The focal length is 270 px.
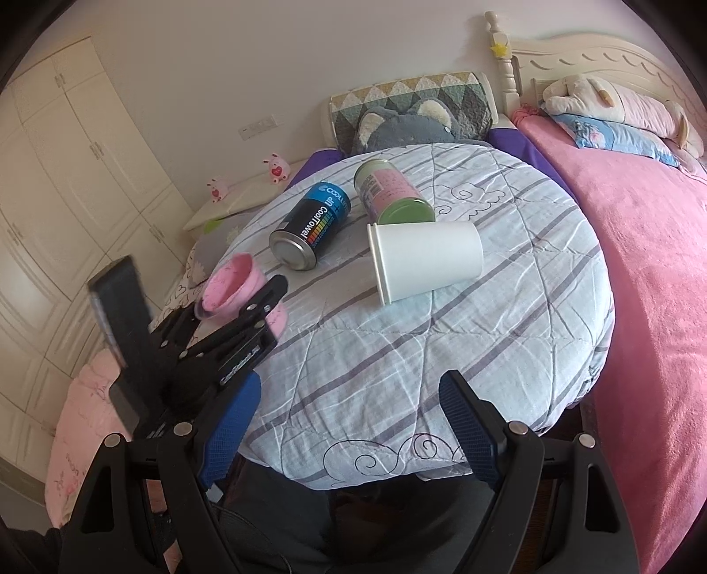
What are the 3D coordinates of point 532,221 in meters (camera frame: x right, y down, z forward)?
(0.213, -0.093, 0.253)

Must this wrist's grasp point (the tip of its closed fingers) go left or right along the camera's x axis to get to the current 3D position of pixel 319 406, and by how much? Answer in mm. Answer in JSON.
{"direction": "left", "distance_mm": 24}

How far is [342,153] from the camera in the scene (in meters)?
1.064

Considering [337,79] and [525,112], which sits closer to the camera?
[525,112]

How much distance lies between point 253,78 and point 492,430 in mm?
1633

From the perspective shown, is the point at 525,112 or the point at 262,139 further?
the point at 262,139

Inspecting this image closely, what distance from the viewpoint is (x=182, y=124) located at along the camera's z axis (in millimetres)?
1255

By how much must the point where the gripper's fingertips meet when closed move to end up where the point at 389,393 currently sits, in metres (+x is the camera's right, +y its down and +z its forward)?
(0.030, 0.032, 0.068)

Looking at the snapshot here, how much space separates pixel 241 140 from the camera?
4.395 ft

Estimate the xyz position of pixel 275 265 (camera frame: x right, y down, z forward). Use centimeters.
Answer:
(-10.0, -5.1, 36.0)

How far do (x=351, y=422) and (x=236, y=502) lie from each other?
0.328 meters

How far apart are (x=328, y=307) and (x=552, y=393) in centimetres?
22.3

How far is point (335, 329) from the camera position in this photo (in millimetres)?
258

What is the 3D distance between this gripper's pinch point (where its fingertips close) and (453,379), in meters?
0.050

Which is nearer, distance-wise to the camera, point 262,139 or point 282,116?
point 282,116

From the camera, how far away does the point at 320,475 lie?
7.53 inches

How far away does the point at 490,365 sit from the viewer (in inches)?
7.12

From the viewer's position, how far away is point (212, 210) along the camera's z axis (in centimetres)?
147.1

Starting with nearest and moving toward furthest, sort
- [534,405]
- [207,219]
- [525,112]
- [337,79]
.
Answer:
[534,405] < [525,112] < [337,79] < [207,219]

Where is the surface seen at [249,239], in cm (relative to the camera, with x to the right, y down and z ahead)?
(-16.9, -10.8, 43.6)

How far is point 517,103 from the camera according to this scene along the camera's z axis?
0.781 m

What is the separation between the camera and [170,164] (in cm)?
152.8

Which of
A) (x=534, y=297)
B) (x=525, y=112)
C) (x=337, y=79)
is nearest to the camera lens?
(x=534, y=297)

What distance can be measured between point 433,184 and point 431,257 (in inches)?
8.64

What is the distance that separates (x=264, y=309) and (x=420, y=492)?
1.108 ft

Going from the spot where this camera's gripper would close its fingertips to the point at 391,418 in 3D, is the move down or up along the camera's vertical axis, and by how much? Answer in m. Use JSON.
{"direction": "down", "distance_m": 0.048}

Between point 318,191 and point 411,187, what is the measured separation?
0.400 feet
